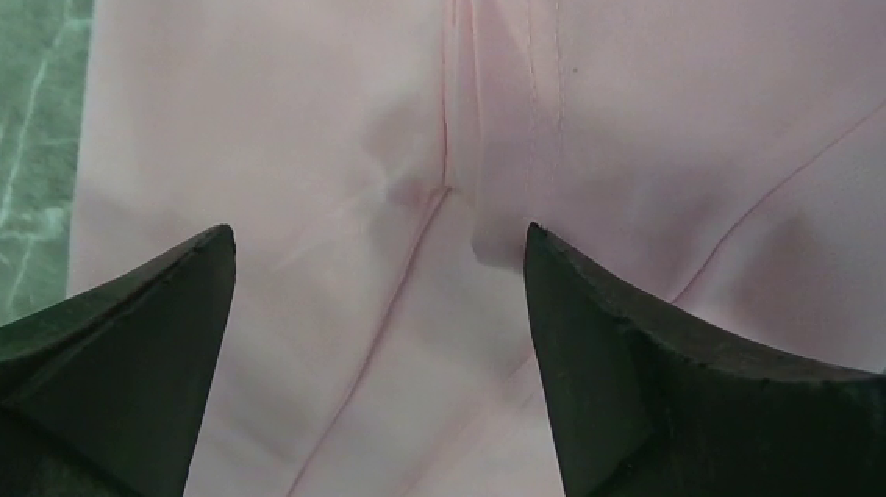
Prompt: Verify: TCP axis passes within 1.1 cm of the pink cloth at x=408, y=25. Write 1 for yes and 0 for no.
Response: 0

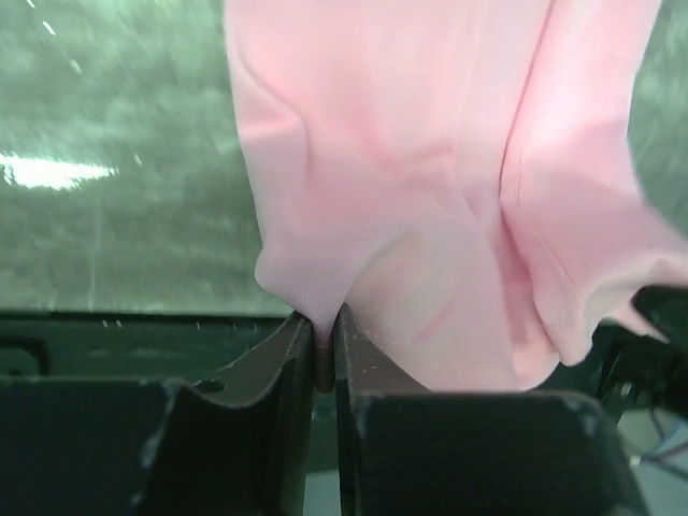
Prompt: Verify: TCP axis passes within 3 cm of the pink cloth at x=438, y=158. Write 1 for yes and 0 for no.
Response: 0

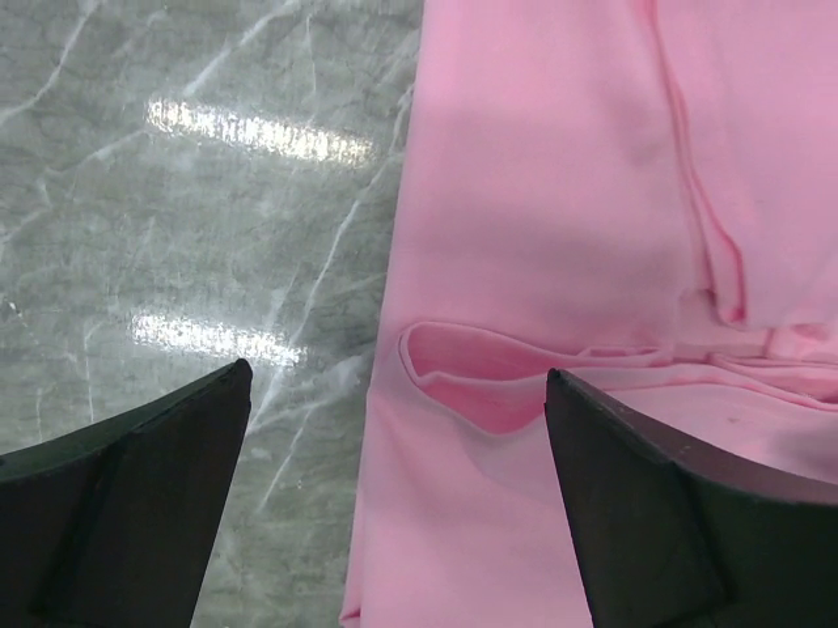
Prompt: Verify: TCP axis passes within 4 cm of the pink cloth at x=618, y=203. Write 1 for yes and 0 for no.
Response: 0

